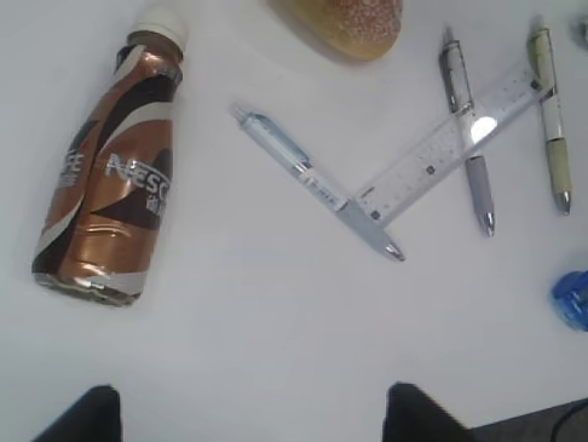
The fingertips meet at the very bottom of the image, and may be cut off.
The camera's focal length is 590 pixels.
- After a 10 centimeters push forward along its pointing axis, is the end effector still shy of the grey pen at (264,132)?
= Yes.
- Robot, is the bread at (358,27) under 20 centimeters from your finger tips?
= No.
- State the lateral offset of the grey pen at (264,132) with respect to the gripper tips. (Unit: cm) No need to be exact. Leave out the unit. Use signs: + is left.
= -1
